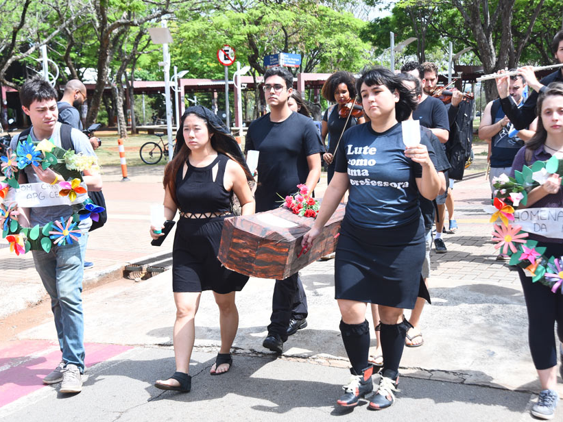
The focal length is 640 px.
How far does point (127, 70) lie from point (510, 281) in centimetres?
4494

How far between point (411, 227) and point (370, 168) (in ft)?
1.33

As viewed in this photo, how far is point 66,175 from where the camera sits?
4202 millimetres

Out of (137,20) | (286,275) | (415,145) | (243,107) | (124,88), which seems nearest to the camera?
(415,145)

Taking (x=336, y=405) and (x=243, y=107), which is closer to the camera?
(x=336, y=405)

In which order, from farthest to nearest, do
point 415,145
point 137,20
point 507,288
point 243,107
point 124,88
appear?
point 243,107 → point 124,88 → point 137,20 → point 507,288 → point 415,145

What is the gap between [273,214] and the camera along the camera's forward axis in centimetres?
413

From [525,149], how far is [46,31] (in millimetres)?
36389

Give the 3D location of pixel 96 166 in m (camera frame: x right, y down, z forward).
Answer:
(-1.26, -0.30, 4.38)

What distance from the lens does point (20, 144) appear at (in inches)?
167

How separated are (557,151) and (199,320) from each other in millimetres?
3290

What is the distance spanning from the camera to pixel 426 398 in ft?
12.5

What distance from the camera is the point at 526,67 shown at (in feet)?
14.5

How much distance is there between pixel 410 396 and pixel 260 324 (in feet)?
6.01

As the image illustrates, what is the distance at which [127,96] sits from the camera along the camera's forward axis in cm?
4880

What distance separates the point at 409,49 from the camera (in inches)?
1416

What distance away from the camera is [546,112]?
3526mm

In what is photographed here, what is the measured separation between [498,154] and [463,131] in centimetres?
46

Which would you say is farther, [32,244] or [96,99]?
[96,99]

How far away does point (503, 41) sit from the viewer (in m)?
20.2

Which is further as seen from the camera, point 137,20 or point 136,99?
point 136,99

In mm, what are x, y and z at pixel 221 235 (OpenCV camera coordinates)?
(-366, 149, 3942)

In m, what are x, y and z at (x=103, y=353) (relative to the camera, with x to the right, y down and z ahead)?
(-1.38, 1.11, 4.98)
